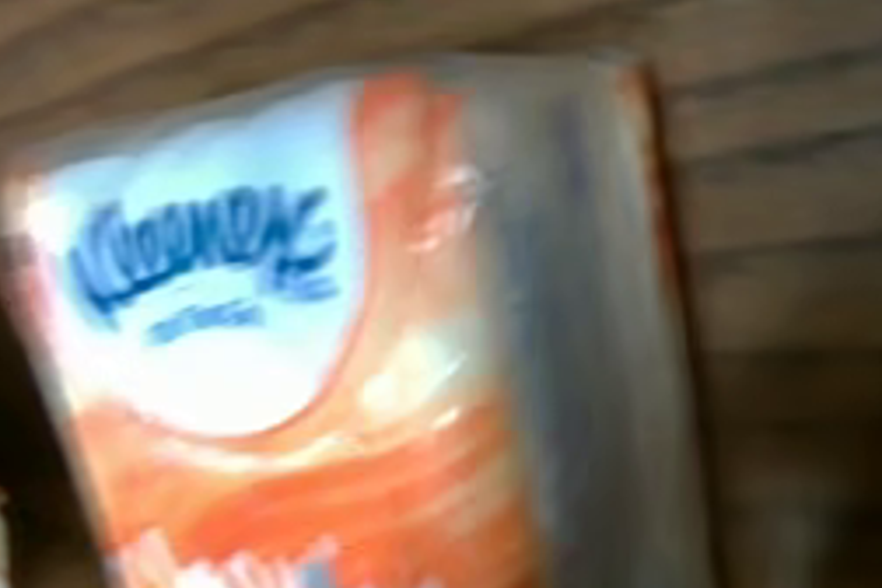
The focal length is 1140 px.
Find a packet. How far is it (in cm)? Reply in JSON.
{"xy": [344, 281], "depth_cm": 8.0}
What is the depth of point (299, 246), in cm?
8.1
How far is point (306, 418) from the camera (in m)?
0.085
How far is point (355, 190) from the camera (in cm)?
7.7
